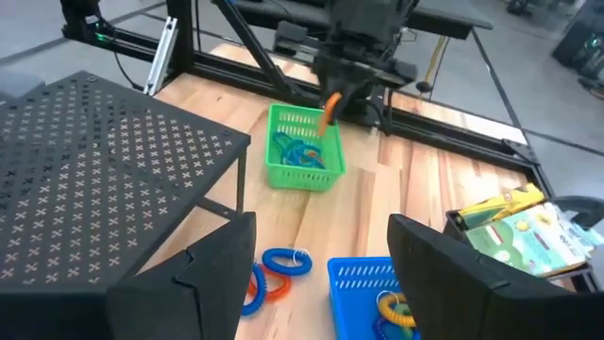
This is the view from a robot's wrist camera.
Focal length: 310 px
**Is the closest approach of the TCP's axis to the green tray near column 293, row 119 within 3 centimetres? Answer yes or no.**
No

**What's the remaining forward stroke to the green tray near column 293, row 119?**
43.3 centimetres

